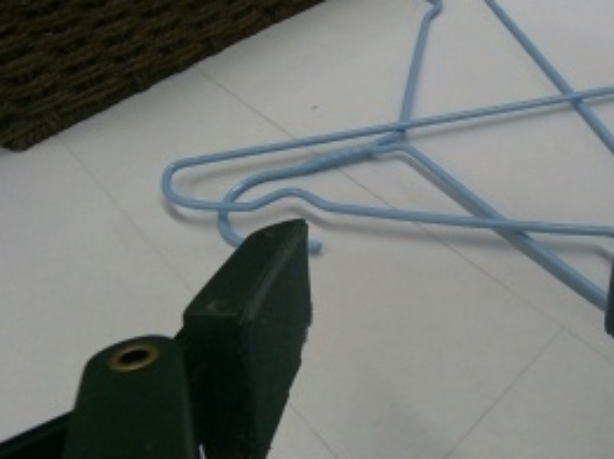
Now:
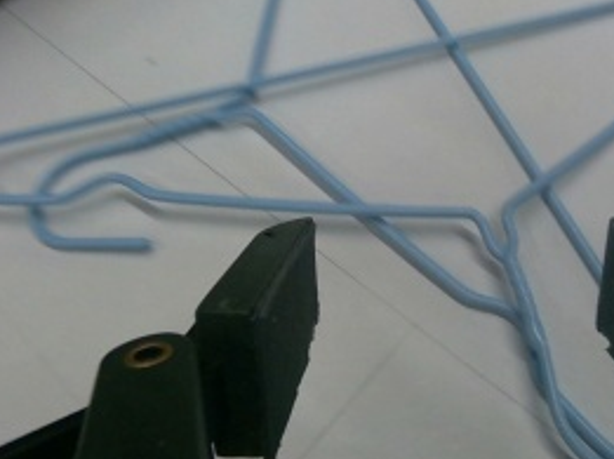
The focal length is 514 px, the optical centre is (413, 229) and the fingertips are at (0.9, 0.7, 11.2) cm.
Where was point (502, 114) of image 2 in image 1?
out of view
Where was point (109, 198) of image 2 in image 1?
[287, 209]
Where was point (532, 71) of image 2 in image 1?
out of view
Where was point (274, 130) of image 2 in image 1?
[423, 161]
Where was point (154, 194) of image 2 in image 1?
[326, 205]
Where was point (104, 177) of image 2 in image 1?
[285, 191]
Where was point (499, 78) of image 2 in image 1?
out of view
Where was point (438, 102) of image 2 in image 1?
[568, 144]
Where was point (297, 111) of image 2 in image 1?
[442, 148]
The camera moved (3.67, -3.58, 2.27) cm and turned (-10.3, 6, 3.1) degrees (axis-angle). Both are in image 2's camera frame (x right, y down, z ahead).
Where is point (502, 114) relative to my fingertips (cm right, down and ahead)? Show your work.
Match in image 1: out of view, so can't triangulate
Estimated depth ≈ 22.7 cm
Right of the camera = (x - centre x) · depth / focal length = (502 - 413) · 22.7 / 514 = 3.9 cm
Down from the camera = (y - centre y) · depth / focal length = (114 - 229) · 22.7 / 514 = -5.1 cm
Offset = (right, down, depth) - fingertips = (3.9, -5.1, 22.7) - (0.9, 0.7, 11.2) = (3.0, -5.8, 11.5) cm
Would closing now pinch that exact spot? no
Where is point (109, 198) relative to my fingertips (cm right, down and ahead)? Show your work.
Match in image 1: (287, 209)
Lens distortion: small
With the camera's turn undone = (287, 209) rotated by (10.3, -6, -3.1) degrees = (221, 121)
Parallax in x = 221 - 109 = 112 px
Pixels from centre = 221 - 413 = -192 px
Depth = (focal length · move right - pixels from centre · move ahead) / parallax = (514 · 3.67 - (-192) · 2.27) / 112 = (1886.38 - (-435.84)) / 112 = 2322.22 / 112 = 20.7 cm
Right of the camera = (x - centre x) · depth / focal length = (109 - 413) · 20.7 / 514 = -12.2 cm
Down from the camera = (y - centre y) · depth / focal length = (198 - 229) · 20.7 / 514 = -1.2 cm
Offset = (right, down, depth) - fingertips = (-12.2, -1.2, 20.7) - (0.9, 0.7, 11.2) = (-13.1, -1.9, 9.5) cm
Would closing now pinch that exact spot? no
